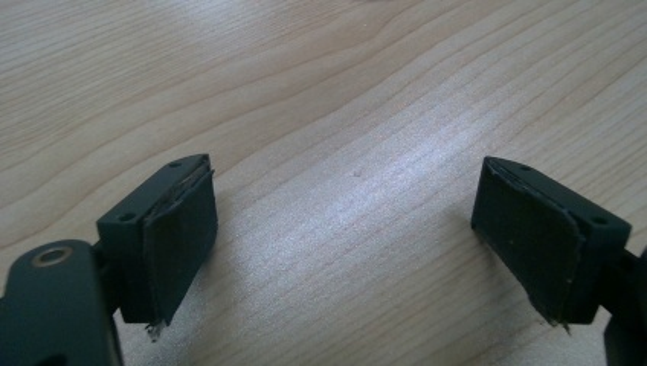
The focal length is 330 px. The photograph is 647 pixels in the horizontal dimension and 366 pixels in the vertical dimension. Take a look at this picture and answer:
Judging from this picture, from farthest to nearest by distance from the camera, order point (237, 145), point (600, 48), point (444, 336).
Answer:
point (600, 48)
point (237, 145)
point (444, 336)

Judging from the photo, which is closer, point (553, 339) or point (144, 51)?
point (553, 339)

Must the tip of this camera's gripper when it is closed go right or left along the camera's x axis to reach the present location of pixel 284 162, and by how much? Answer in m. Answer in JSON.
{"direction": "left", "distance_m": 0.018}

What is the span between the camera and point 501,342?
9.1 cm

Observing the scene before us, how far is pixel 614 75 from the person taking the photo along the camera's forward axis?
131 millimetres

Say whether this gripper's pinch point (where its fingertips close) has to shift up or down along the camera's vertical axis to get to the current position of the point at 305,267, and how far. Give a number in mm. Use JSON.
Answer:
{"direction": "down", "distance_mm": 30}

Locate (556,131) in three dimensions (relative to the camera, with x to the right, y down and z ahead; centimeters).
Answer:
(8.4, -1.9, 11.9)

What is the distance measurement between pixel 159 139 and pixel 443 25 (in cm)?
12.2

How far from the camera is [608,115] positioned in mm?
123

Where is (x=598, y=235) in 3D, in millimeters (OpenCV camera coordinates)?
(50, 10, 60)

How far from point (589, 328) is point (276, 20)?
0.151 meters

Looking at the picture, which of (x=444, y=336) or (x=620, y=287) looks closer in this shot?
(x=620, y=287)

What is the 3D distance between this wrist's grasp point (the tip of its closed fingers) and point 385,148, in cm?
2.0

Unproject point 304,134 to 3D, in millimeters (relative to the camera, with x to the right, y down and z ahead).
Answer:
(-7, -17, 116)

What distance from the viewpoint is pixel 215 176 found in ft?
0.359

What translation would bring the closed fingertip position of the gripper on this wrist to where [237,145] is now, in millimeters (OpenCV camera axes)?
(-34, -8, 6)

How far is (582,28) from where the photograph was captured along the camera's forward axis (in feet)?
0.462

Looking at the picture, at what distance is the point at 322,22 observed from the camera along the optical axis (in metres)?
0.139

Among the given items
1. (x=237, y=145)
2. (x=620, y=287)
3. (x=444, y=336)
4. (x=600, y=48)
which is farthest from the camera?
(x=600, y=48)

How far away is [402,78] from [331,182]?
0.052m

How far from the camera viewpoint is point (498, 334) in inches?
3.60

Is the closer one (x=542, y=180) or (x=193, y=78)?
(x=542, y=180)

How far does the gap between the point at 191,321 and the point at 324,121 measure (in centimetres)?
7.6

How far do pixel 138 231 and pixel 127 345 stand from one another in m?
0.048

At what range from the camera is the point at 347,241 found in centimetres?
10.1

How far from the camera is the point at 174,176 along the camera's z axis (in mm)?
78

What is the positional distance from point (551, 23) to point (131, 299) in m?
0.181
